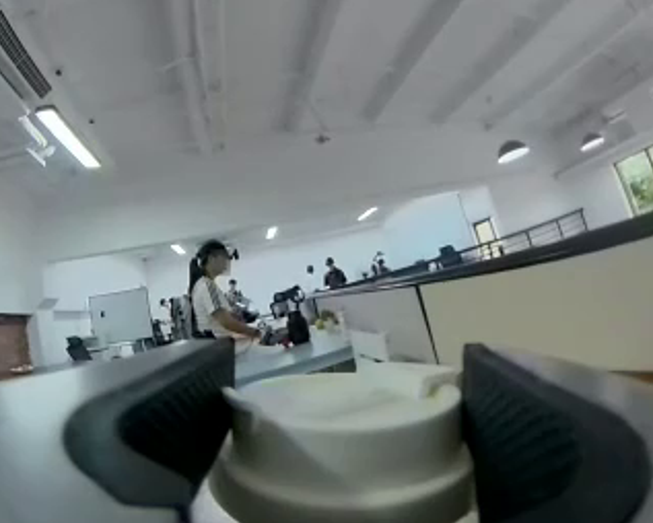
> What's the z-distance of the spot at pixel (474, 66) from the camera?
3.71 meters.
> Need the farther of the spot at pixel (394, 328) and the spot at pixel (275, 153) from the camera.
The spot at pixel (275, 153).
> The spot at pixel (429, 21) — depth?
2.86 meters.
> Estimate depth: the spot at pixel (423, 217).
5.68 meters.
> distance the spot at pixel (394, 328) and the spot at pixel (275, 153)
3.75 meters.
